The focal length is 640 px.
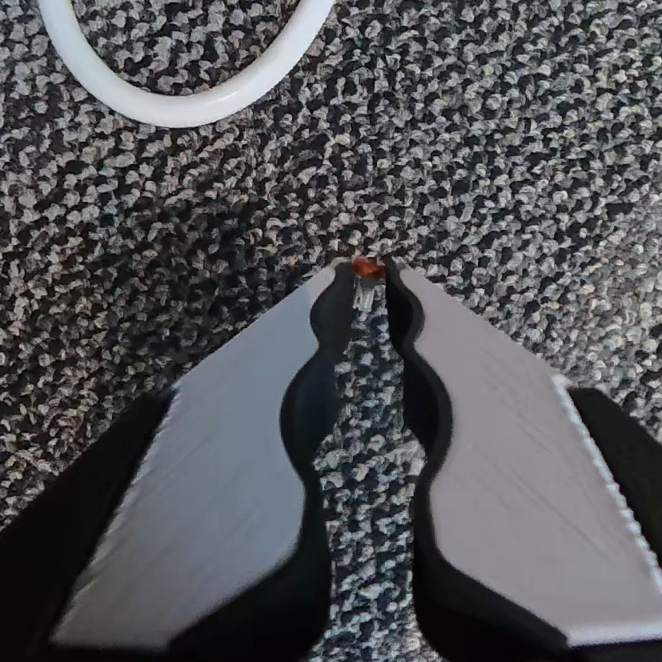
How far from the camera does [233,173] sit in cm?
20.6

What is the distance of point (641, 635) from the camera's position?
6.2 cm

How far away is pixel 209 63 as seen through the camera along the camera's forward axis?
0.208m

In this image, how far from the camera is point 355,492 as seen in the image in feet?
0.652

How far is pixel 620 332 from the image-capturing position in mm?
200

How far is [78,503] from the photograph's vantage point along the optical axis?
0.080m

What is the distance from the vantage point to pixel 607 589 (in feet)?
0.218

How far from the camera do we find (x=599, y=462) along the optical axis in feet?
0.270
